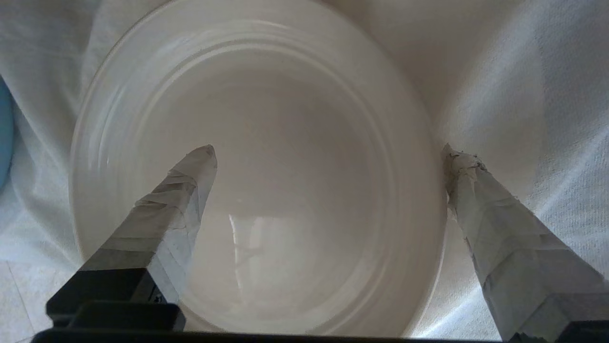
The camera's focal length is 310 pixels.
i need the depth for the spot at column 54, row 260
I need it in centimeters.

Roughly 22.7 centimetres from the viewpoint.

Order the spot at column 445, row 180 and the plate seen at column 266, row 181 by distance to the camera: which is closest?

Closer: the spot at column 445, row 180

Tell me how far into the scene the spot at column 573, row 184 sits, measured from the camera. I need it in centimeters.

That's 11.9 centimetres.

what depth is the spot at column 472, row 164 at
I need it in centimeters.

10.3 centimetres, roughly.

Which one's further back, the spot at column 311, row 135 or the spot at column 50, row 242?

The spot at column 50, row 242 is further away.

How far off is the plate seen at column 266, row 181 from the spot at column 445, row 180, in centimeters?

It's about 7.8 centimetres.

